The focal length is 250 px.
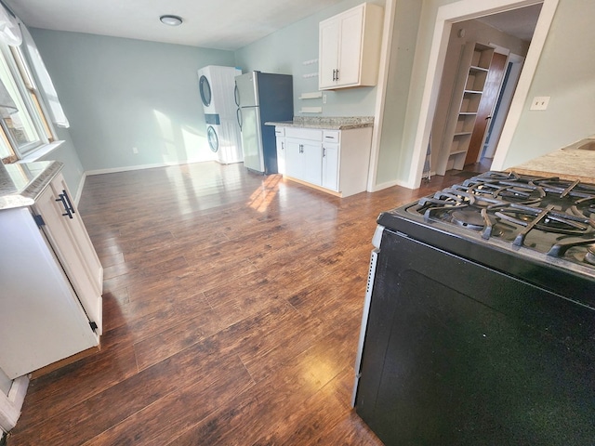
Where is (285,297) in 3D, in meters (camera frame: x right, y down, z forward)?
(-0.07, 0.47, 1.56)

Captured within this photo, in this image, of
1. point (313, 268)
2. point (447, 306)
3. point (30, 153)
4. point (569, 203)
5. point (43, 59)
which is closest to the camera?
point (447, 306)

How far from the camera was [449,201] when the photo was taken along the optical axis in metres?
0.71

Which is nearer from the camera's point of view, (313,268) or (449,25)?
(313,268)

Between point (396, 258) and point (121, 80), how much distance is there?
588 cm

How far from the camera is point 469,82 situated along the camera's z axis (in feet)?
13.6

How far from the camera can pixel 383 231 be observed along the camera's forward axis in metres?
0.63

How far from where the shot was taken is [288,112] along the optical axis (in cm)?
436

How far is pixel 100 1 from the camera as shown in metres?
2.92

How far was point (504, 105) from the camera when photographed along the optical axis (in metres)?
5.39

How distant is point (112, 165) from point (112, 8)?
263 centimetres

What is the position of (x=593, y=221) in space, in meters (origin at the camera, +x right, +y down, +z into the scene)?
(0.64, 0.00, 0.53)

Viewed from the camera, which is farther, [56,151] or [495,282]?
[56,151]

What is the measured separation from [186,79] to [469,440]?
6.25m

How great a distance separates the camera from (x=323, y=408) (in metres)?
0.99

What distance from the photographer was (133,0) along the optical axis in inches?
115

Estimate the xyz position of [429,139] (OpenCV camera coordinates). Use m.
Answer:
(1.88, -1.19, 3.53)

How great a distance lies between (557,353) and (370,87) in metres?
3.30

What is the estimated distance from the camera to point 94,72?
169 inches

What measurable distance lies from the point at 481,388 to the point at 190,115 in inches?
239

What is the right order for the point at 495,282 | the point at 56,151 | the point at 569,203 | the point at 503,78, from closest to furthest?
the point at 495,282 < the point at 569,203 < the point at 56,151 < the point at 503,78

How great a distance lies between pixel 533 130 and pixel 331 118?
232 centimetres

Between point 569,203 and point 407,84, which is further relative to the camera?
point 407,84
